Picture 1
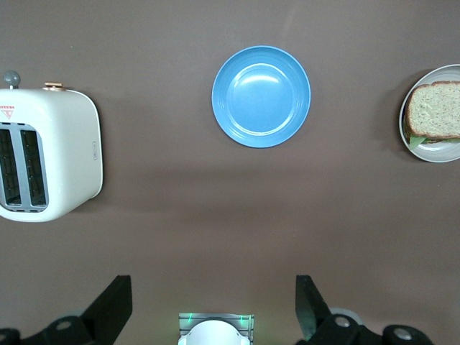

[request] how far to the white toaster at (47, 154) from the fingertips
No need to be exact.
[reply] ~0.42 metres
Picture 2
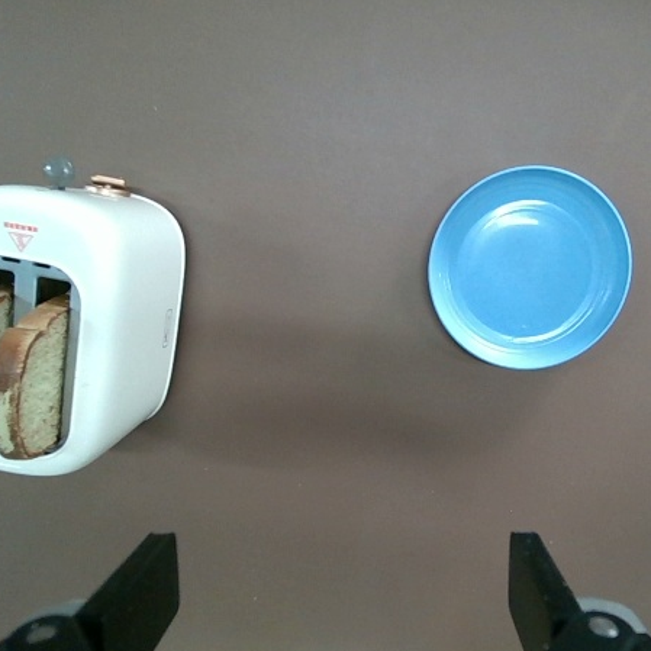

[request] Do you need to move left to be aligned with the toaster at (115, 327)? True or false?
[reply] true
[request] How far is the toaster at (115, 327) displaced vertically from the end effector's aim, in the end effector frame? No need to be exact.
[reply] 0.04 metres up
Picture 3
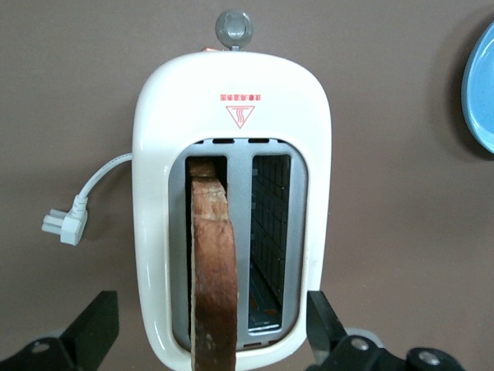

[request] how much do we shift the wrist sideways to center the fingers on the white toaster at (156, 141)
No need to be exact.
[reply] 0.03 metres left
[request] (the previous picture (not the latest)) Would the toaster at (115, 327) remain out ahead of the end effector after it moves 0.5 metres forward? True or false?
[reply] false
